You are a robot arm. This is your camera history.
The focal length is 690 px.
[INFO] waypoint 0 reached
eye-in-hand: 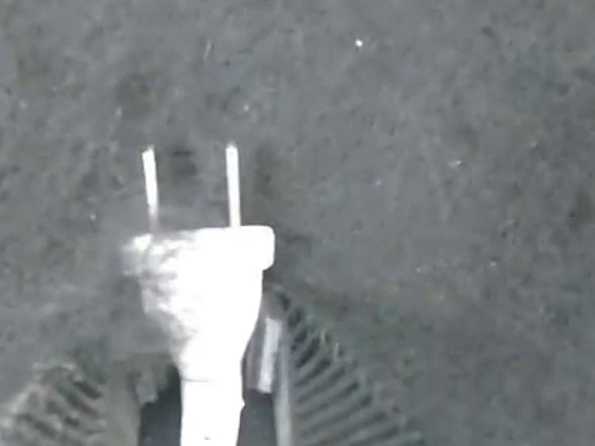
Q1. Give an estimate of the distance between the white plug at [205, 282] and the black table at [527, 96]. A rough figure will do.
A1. 3 inches

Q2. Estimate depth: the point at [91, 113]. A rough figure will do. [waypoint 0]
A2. 4 inches

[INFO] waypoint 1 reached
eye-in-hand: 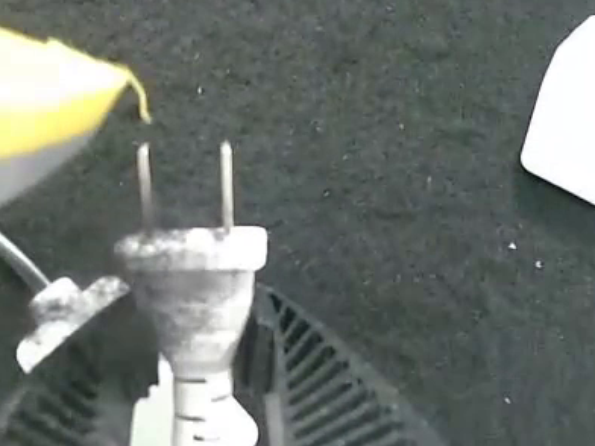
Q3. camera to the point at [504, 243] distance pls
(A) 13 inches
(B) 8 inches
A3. B

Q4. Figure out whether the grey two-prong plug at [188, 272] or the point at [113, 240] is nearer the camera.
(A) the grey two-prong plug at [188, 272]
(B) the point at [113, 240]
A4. A

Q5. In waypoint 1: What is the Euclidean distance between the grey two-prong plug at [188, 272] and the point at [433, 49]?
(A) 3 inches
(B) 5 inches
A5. B

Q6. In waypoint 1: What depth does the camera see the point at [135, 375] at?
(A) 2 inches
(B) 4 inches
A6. B

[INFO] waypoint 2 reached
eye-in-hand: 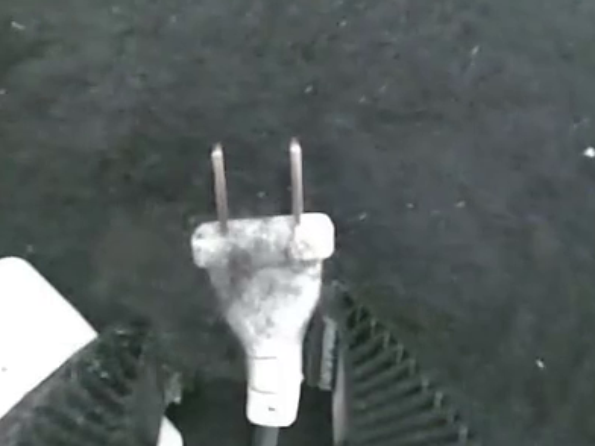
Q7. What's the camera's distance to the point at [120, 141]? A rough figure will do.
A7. 5 inches

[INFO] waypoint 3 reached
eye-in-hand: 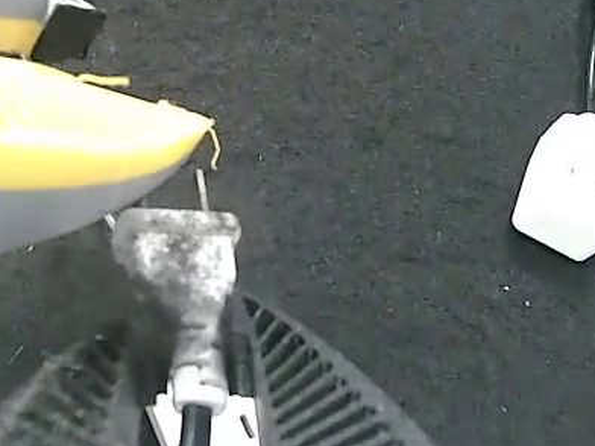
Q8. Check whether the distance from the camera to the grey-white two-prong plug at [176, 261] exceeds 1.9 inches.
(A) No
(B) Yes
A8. B

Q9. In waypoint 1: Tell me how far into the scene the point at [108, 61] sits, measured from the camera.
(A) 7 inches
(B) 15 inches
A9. A

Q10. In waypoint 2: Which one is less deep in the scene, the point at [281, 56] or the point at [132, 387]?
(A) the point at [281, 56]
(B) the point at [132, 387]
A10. B

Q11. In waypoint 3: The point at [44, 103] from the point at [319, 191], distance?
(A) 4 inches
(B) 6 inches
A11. B

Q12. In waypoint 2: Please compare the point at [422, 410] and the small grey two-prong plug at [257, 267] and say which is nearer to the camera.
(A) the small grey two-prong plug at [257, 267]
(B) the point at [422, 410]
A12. B

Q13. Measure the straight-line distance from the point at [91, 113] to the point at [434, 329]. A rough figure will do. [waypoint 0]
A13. 3 inches

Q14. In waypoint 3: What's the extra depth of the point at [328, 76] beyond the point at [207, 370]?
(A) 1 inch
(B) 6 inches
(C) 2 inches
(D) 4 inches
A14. B

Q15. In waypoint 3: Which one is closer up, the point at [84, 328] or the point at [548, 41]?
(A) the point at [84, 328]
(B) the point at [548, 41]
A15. A

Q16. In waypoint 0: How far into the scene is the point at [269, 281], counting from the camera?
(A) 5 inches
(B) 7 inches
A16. A

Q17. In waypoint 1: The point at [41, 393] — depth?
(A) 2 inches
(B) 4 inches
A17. B

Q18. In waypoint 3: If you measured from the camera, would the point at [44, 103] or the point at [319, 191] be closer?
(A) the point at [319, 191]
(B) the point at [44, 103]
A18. B

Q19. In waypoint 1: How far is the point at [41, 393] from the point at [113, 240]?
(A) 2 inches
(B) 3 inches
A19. B

